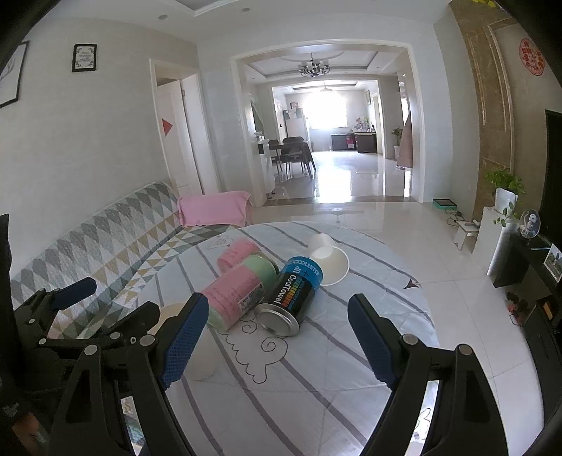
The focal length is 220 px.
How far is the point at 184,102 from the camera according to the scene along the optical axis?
2225 mm

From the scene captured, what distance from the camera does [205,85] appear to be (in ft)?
6.964

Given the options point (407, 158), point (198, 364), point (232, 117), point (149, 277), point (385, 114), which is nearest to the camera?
point (198, 364)

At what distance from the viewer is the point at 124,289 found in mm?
1003

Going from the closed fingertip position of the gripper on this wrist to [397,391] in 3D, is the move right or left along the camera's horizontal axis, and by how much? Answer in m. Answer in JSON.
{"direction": "right", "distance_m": 0.036}

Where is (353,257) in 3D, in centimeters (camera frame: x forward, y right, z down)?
(40.6, 15.0, 3.3)

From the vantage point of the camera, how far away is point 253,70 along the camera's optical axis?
355.2 cm

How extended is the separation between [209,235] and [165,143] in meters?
1.148

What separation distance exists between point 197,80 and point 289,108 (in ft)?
10.958

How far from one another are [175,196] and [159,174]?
37.4cm

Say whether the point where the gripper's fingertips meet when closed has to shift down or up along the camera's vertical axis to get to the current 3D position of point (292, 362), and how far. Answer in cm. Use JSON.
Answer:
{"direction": "down", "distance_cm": 11.4}

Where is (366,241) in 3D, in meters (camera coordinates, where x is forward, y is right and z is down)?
(0.451, 0.197, 0.001)

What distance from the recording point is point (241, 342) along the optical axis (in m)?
0.275

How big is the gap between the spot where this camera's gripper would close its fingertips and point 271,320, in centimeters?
14.8

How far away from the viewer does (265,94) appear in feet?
14.322

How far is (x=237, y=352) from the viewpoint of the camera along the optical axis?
260mm

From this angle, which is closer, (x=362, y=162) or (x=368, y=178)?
(x=368, y=178)

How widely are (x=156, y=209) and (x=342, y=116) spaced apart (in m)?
5.032

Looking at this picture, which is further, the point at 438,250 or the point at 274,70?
the point at 274,70

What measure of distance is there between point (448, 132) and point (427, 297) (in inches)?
85.52

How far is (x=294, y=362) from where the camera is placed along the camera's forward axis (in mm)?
237

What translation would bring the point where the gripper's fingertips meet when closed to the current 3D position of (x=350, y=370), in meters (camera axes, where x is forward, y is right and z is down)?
(0.081, 0.084, 0.115)

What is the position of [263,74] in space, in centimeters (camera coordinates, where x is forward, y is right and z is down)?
(387.5, -32.5, -383.0)

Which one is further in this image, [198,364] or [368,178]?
[368,178]

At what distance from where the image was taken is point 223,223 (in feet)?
5.136

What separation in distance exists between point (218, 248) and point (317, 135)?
5369 mm

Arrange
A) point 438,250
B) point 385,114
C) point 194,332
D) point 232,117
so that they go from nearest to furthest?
point 194,332 < point 438,250 < point 232,117 < point 385,114
